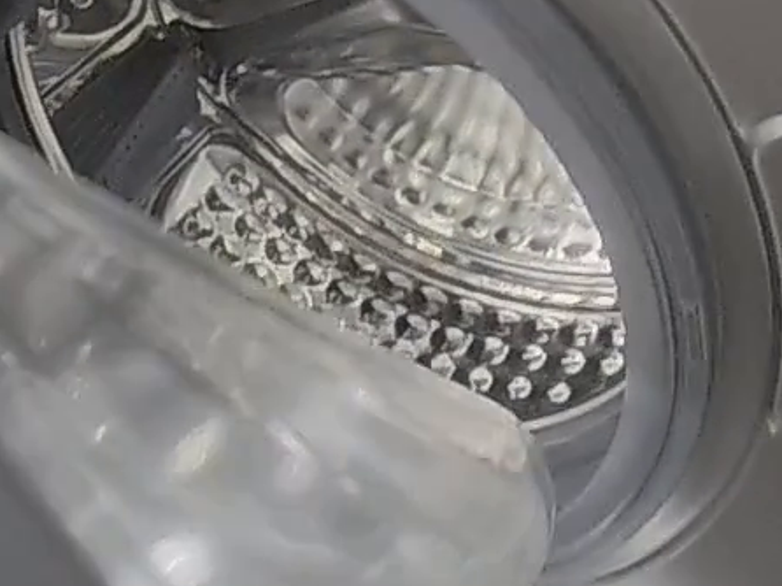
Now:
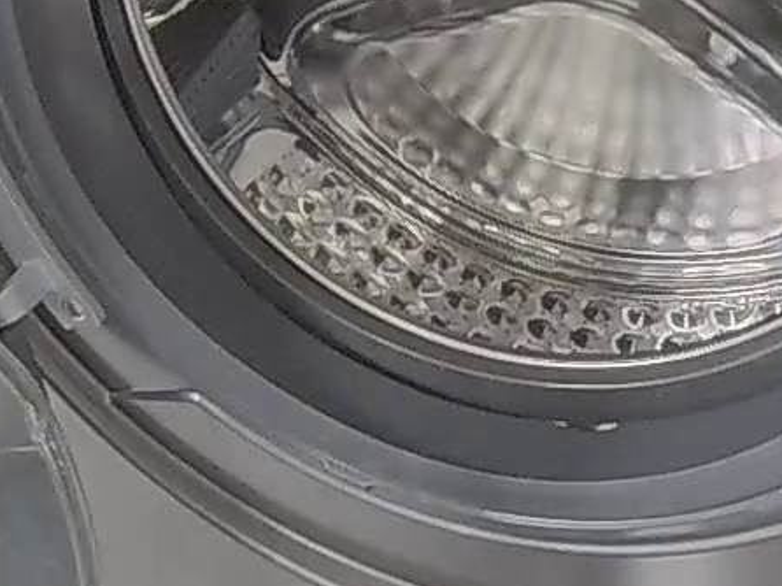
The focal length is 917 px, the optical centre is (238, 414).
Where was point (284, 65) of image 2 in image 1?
[223, 93]
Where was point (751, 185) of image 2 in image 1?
hidden
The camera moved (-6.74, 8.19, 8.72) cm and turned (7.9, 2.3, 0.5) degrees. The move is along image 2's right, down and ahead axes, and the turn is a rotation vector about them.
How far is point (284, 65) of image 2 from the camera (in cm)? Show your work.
In image 1: (223, 93)
Lens distortion: too large to triangulate
Depth by eye ≈ 56.4 cm
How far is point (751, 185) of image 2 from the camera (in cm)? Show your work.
In image 1: hidden, so can't triangulate
Depth by eye ≈ 44.2 cm
